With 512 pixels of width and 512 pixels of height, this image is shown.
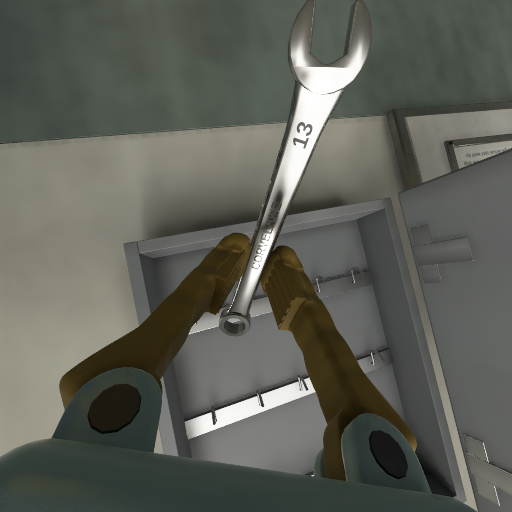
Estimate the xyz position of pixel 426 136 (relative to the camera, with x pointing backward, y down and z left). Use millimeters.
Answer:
(-367, -191, -273)

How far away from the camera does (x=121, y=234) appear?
0.277 metres

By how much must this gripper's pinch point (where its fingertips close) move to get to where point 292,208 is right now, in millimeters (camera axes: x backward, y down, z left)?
(-192, -70, -52)

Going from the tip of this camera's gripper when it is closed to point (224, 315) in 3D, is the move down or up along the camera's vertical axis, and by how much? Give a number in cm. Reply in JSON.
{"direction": "down", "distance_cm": 3.7}

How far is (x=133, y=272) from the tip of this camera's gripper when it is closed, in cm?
13.5

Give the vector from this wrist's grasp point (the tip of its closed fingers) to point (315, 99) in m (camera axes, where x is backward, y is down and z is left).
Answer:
(0.044, -0.066, -0.024)

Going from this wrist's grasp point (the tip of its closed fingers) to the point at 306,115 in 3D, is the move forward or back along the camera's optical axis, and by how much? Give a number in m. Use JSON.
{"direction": "back", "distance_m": 0.041}

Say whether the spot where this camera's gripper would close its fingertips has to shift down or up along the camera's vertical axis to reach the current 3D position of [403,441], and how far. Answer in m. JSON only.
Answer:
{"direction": "down", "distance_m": 0.045}

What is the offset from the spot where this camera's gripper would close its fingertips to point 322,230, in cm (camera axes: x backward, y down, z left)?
(-17.9, -3.8, -9.1)

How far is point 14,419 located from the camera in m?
0.239

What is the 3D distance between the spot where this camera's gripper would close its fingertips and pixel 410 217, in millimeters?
200

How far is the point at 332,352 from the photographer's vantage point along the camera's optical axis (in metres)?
0.081

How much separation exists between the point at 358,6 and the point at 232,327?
0.552ft

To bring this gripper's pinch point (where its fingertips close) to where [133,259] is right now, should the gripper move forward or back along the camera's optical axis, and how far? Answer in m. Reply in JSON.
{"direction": "forward", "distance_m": 0.076}

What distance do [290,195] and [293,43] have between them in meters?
0.056

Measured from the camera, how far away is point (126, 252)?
0.211 m

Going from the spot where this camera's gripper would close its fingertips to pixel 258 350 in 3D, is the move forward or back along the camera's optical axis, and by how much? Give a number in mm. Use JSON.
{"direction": "forward", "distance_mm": 145}

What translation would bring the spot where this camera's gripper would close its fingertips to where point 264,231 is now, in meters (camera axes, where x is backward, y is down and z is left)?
(0.014, -0.016, -0.004)

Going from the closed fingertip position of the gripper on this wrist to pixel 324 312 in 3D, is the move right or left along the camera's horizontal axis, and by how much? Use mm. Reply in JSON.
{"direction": "right", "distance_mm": 29}
